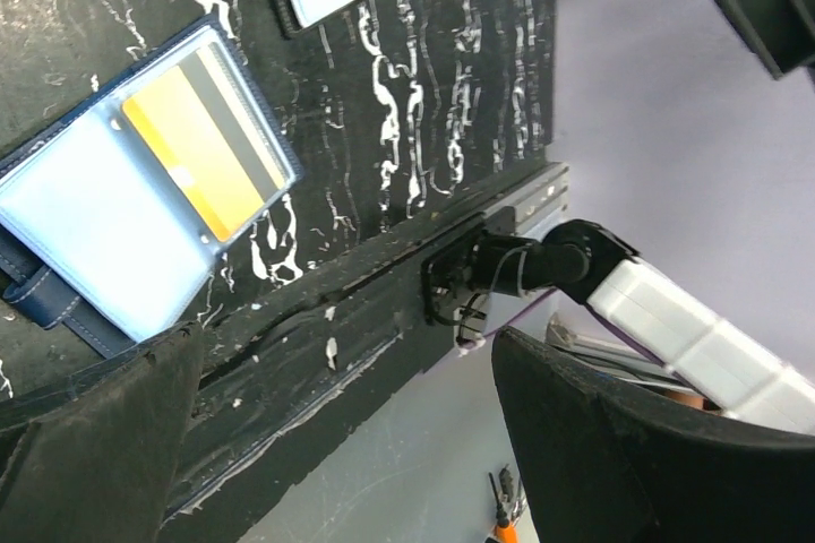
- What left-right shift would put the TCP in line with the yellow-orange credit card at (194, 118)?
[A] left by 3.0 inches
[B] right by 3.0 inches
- [A]
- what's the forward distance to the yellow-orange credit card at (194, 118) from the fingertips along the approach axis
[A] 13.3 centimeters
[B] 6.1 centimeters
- [A]
